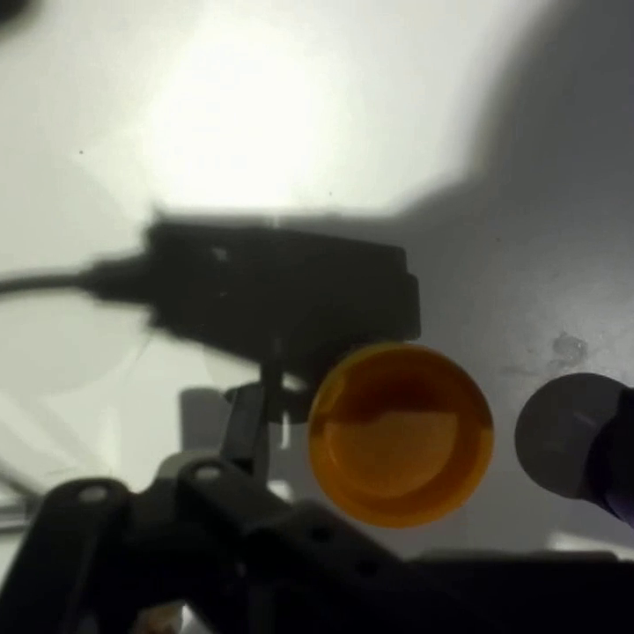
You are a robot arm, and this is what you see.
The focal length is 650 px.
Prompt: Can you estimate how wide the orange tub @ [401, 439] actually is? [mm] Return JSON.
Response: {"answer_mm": 52}

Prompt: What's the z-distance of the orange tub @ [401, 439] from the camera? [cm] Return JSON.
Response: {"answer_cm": 18}

